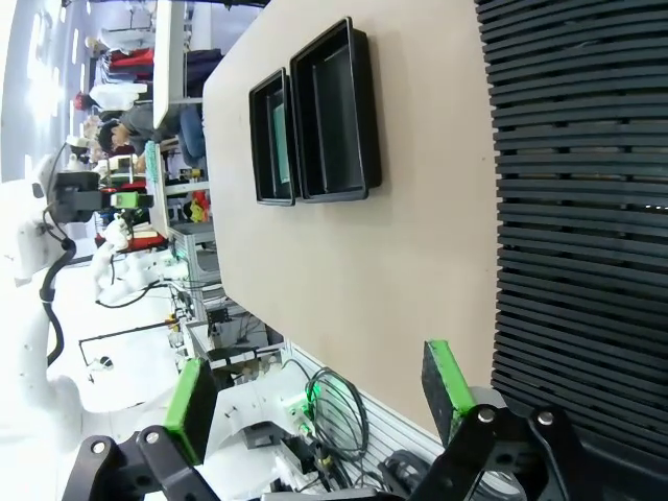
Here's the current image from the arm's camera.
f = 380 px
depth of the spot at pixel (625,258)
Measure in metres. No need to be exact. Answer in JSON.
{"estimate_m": 0.17}

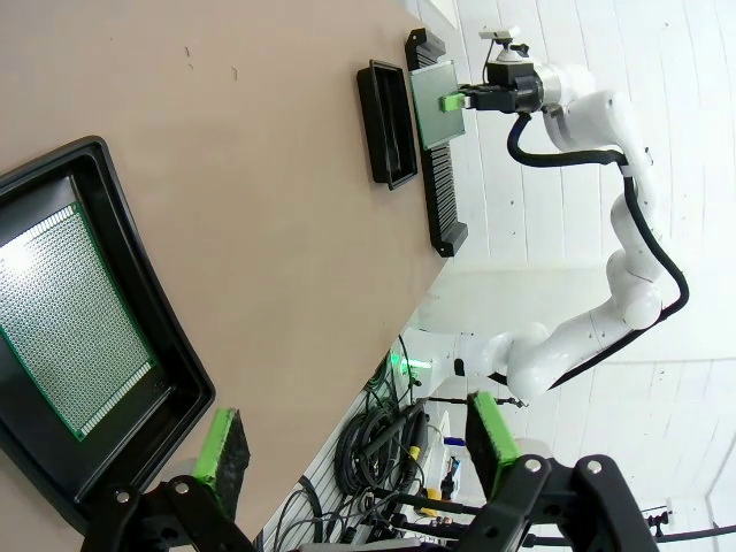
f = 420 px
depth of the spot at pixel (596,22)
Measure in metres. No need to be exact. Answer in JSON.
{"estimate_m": 1.49}

